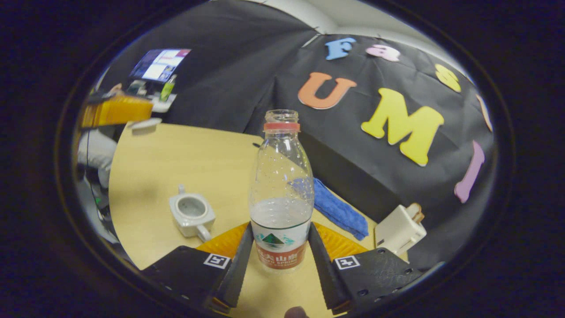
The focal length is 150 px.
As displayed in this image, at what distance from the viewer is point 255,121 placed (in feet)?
3.71

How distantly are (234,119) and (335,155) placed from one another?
86.8 centimetres

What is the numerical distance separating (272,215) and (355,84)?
34.95 inches

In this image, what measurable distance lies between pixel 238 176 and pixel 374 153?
574 millimetres

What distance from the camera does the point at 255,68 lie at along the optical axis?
2.923 feet

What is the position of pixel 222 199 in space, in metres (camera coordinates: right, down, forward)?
(-0.152, 0.106, 0.319)

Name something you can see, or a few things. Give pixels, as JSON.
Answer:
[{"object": "teapot lid", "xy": [141, 125]}, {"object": "white teapot", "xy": [191, 214]}, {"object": "clear water bottle", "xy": [281, 185]}]

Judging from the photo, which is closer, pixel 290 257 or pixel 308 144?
pixel 290 257

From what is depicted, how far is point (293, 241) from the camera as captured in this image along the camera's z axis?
11.0 centimetres

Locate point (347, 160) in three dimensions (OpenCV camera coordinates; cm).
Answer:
(29.5, -1.2, 61.3)

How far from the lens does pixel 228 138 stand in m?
0.73

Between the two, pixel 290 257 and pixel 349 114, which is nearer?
pixel 290 257

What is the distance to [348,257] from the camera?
2.50 inches

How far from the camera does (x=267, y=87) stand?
1078 millimetres

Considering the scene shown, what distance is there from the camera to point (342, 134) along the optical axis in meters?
0.65

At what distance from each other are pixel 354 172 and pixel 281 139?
0.58m

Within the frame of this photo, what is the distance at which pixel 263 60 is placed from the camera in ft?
2.87

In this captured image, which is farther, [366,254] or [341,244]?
[341,244]
